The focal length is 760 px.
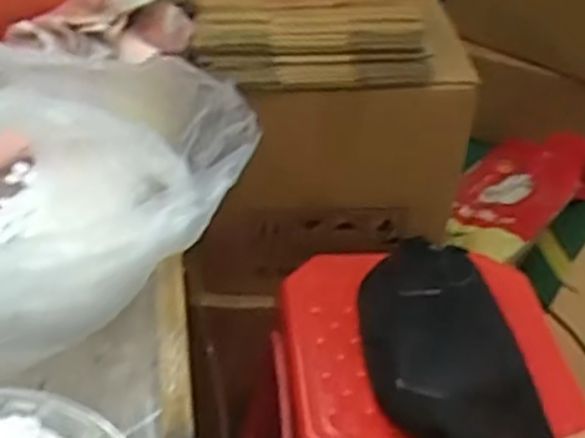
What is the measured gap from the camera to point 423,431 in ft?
2.26

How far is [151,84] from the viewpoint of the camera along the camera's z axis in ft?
1.90

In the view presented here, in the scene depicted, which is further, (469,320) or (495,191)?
(495,191)

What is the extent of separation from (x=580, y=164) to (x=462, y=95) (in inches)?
32.69

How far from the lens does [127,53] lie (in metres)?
0.77

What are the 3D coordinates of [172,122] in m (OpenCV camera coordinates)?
(-0.096, -0.078, 0.607)

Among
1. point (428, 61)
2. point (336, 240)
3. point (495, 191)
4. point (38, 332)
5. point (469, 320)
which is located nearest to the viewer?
point (38, 332)

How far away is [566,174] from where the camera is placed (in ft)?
5.13

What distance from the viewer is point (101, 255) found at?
1.641 feet

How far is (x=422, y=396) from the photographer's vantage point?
0.69 metres

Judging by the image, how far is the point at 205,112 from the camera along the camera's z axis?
1.935ft

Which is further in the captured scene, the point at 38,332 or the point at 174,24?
the point at 174,24

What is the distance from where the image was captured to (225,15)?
79.0cm

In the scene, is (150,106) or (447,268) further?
(447,268)

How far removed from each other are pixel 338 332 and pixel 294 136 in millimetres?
244

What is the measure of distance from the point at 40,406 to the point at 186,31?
0.43 metres

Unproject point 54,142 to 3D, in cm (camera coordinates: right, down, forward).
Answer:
(-19.4, -6.2, 61.4)

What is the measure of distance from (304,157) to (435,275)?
0.843 ft

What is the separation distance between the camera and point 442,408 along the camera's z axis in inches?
26.92

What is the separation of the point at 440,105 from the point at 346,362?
313mm

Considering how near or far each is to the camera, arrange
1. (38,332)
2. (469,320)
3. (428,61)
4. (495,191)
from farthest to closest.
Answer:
1. (495,191)
2. (428,61)
3. (469,320)
4. (38,332)

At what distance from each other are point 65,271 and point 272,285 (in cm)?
54.9

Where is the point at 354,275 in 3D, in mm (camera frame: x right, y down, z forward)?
(69, 61, 857)
